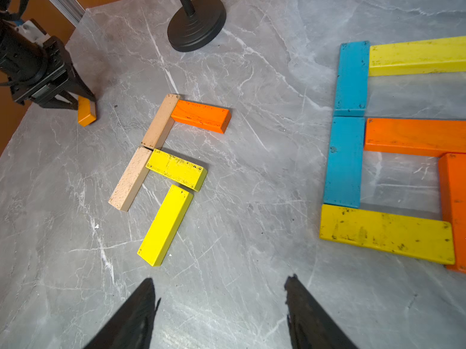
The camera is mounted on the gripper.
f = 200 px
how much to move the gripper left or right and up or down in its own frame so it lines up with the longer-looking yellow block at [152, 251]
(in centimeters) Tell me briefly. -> You'd move 8 cm left and 10 cm down.
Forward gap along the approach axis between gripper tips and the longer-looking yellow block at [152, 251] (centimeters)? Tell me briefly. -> It's 11 cm.
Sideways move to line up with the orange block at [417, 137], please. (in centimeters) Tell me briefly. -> It comes to 18 cm right.
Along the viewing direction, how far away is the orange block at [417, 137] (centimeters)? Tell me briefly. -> I'd estimate 18 cm.
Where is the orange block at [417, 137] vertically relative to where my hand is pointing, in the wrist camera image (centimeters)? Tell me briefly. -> Moving 3 cm up aligns it.
